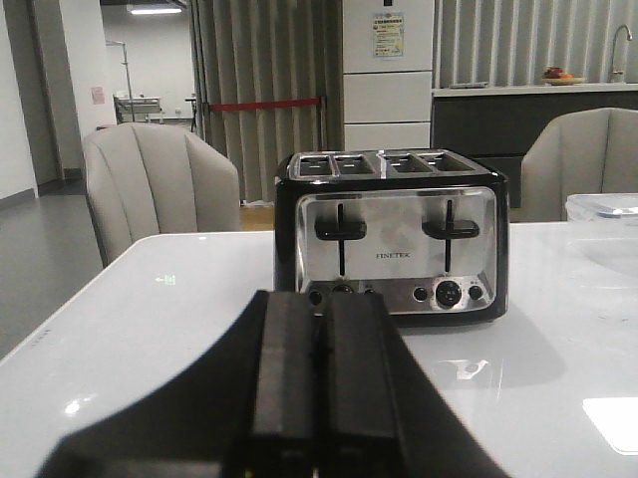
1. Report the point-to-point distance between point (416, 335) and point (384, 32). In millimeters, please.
3057mm
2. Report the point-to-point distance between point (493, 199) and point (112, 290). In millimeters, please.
520mm
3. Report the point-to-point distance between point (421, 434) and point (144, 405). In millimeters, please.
40mm
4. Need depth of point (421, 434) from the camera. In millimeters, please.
72mm
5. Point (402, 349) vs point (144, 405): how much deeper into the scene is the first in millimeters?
24mm
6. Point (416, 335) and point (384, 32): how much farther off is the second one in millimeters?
2719mm
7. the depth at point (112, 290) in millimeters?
690mm
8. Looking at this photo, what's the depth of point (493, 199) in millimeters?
517mm
